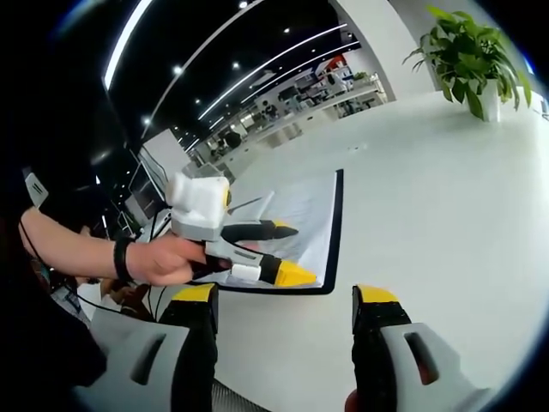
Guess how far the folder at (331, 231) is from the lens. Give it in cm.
The depth at the folder at (331, 231) is 27.7 centimeters.
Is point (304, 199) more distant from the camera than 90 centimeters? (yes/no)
no
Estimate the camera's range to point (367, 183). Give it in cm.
Point (367, 183) appears at a camera distance of 32.6 centimeters.
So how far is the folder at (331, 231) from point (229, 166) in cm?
The segment joining the folder at (331, 231) and point (229, 166) has a length of 304.2 centimeters.
